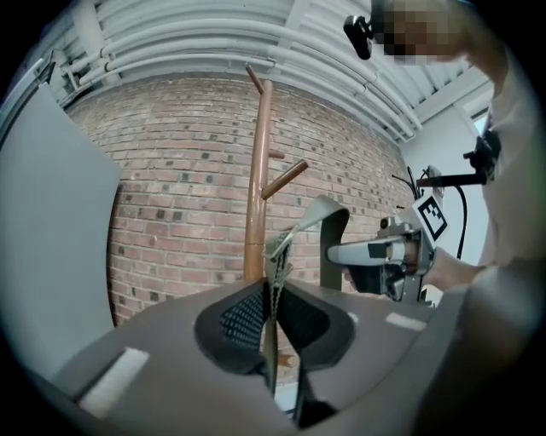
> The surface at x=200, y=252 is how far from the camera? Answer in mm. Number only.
462
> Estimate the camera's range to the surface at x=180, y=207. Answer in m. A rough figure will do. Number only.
0.47
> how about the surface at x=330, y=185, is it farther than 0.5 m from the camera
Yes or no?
yes
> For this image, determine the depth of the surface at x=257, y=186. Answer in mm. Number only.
215
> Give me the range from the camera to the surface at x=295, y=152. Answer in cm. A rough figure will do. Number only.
67
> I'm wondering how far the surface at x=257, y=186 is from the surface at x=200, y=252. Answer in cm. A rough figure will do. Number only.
41
